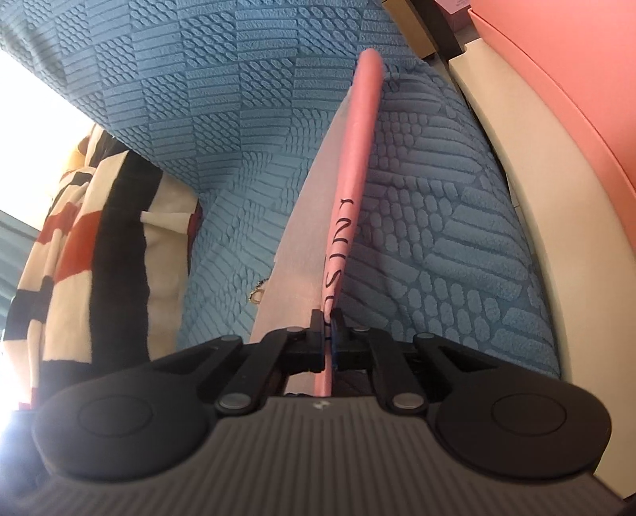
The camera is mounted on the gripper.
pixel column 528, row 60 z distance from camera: 135 mm
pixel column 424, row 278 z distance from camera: 169 mm
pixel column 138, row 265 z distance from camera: 323 mm
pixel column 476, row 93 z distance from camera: 189 mm
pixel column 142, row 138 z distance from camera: 316 mm
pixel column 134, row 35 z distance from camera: 203 mm
